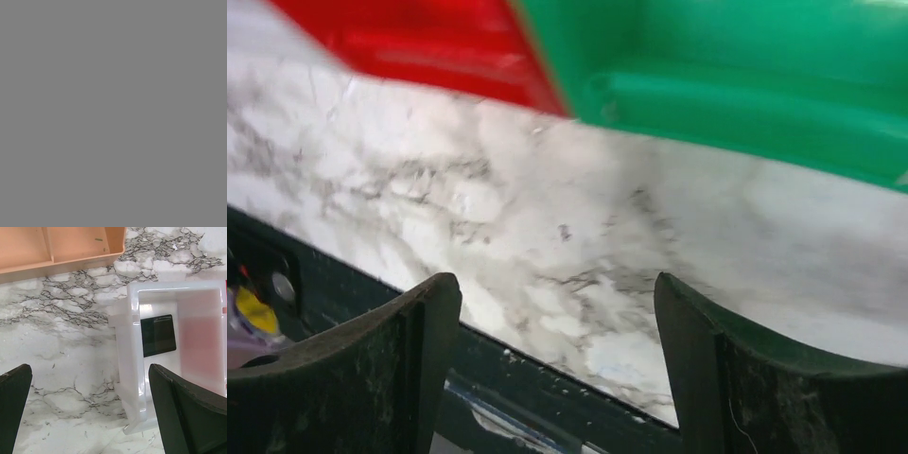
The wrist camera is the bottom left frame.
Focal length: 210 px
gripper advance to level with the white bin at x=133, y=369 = 3.4 cm
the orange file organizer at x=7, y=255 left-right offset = left: 10.1 cm
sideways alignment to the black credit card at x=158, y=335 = right: 9.1 cm
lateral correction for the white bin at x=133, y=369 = right
